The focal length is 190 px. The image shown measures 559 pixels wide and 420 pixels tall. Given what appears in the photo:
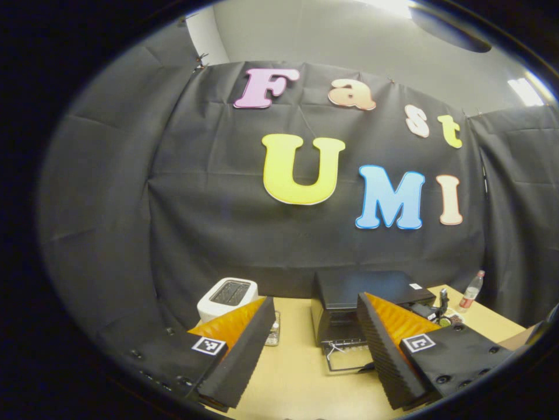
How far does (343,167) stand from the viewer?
743 mm

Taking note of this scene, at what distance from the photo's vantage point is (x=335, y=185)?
2.437 ft

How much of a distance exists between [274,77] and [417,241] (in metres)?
1.216

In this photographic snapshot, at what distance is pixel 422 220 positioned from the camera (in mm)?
722

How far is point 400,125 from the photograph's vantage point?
72.9 centimetres

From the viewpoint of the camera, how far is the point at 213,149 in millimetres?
739

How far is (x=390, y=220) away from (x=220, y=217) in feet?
2.423

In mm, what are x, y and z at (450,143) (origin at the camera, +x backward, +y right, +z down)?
(-712, 1026, -496)

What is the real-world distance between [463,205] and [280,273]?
1120mm

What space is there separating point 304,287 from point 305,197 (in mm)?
437

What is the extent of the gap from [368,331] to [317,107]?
36.51 inches

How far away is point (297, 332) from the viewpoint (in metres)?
0.490

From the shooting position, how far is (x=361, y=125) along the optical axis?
29.07 inches

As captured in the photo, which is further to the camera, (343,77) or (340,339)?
(343,77)

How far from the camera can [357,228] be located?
0.740 m

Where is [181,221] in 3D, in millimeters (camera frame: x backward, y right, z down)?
(-730, -427, 52)

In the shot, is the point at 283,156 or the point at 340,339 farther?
the point at 283,156

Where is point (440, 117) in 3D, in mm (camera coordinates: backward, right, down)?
(-694, 967, -691)

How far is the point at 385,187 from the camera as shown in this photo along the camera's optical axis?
735 mm

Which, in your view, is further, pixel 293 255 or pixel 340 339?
pixel 293 255

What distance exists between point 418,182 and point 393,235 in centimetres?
33.7
